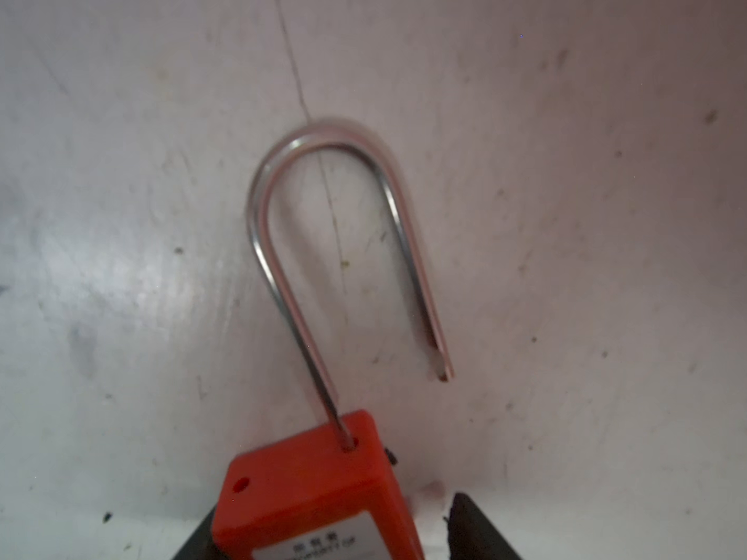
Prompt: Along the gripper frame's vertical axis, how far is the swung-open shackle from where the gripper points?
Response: 3.4 in up relative to the gripper axis.

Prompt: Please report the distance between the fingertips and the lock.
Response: About 0.9 in from the lock.

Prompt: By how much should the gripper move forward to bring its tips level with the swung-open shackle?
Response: Approximately 0.4 in.

